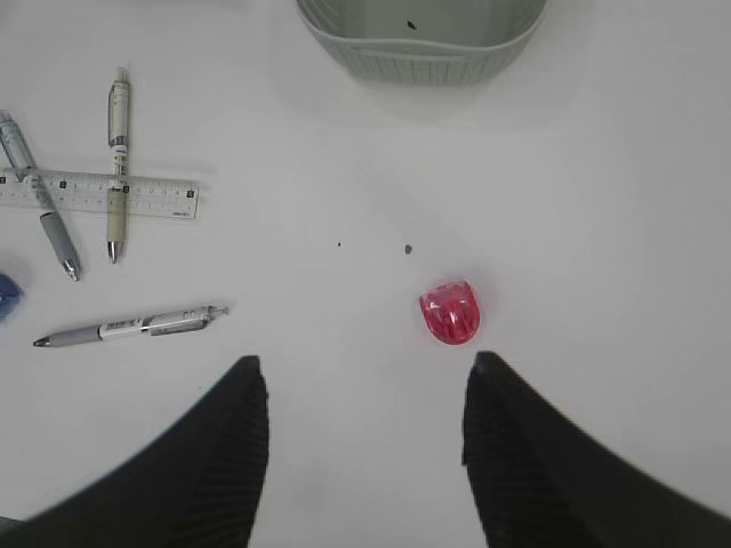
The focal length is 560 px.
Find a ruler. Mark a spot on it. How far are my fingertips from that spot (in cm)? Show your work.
Where the fingertips would meet: pixel (362, 369), depth ≈ 12.1 cm
Ruler: pixel (171, 199), depth ≈ 42.0 cm
Ahead = object depth − fingertip depth = 42.0 − 12.1 = 29.9 cm
Right of the fingertips ≈ -14.5 cm
Down from the fingertips ≈ -6.5 cm
Straight-line distance = √(ahead² + right² + down²) = √(29.9² + (-14.5)² + (-6.5)²) = 33.9 cm
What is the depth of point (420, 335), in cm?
39.5
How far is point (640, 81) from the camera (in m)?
0.39
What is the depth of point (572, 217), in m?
0.39
